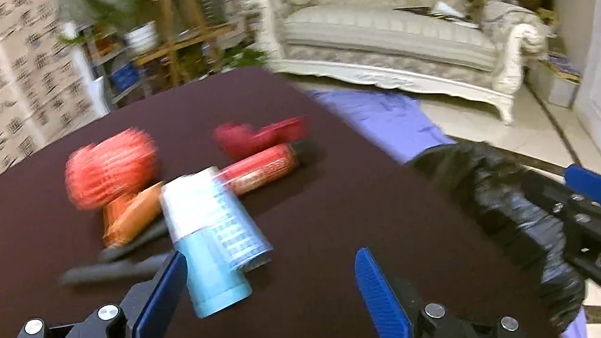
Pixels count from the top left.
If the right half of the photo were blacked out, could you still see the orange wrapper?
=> Yes.
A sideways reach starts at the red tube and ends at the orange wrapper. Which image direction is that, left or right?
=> Left.
